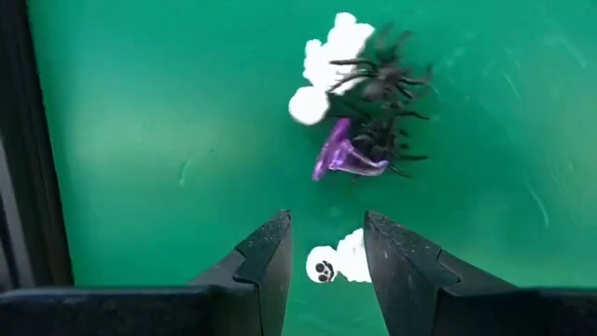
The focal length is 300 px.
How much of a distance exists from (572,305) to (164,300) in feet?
0.16

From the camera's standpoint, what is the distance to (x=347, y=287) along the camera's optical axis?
12.7cm

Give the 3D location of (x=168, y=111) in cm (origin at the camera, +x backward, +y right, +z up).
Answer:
(-12.0, -5.3, 2.4)

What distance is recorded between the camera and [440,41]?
0.310ft

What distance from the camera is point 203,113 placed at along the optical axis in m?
0.12

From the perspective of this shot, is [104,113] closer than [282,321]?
No

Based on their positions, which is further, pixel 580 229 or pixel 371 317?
pixel 371 317

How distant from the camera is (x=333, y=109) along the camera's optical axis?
0.10 m

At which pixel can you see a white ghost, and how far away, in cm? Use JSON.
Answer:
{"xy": [327, 69], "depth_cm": 9.4}

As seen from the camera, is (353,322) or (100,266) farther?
(100,266)

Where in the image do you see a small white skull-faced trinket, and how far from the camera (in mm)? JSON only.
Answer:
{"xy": [333, 266], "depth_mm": 125}

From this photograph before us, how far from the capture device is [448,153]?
104 mm

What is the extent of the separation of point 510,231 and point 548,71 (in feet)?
0.18

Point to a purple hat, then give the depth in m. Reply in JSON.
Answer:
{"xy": [340, 161], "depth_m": 0.106}

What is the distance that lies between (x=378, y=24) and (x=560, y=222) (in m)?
0.09

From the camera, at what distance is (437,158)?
0.344 ft

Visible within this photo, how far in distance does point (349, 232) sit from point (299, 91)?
0.06m

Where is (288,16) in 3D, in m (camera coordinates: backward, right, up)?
(-0.101, -0.004, 0.052)

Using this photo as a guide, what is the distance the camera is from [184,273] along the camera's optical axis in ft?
0.47

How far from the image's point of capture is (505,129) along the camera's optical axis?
0.10 meters
